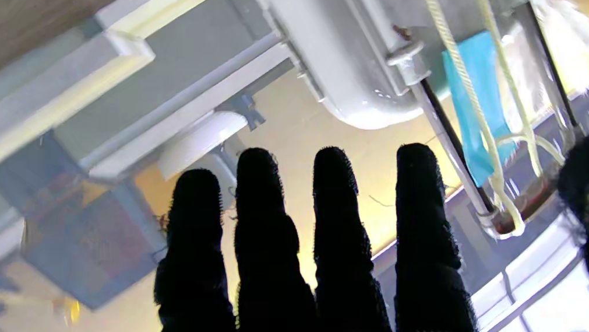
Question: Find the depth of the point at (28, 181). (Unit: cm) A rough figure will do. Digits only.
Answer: 51

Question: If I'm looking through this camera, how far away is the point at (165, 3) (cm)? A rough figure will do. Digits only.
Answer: 47

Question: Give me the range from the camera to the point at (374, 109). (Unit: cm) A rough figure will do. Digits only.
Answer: 25

